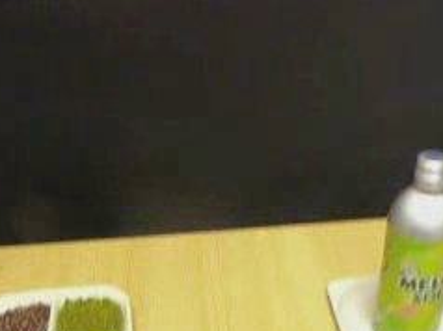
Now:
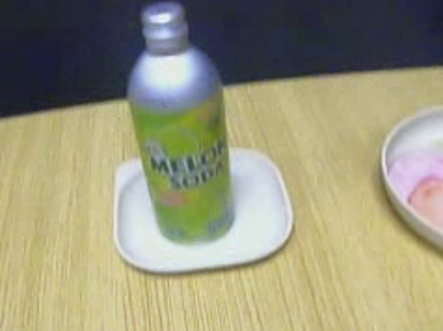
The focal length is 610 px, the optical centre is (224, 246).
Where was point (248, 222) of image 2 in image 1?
out of view
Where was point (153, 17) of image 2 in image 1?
[426, 163]
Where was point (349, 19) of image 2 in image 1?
out of view
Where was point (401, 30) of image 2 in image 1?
out of view
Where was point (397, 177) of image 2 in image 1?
out of view
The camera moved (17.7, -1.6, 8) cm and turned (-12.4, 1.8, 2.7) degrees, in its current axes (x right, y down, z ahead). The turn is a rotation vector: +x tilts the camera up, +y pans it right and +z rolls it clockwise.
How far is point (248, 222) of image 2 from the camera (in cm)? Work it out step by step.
Match in image 1: out of view, so can't triangulate
Depth: about 47.4 cm
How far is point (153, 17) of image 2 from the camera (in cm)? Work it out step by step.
Match in image 1: (426, 163)
Lens distortion: too large to triangulate
Depth: about 34.1 cm
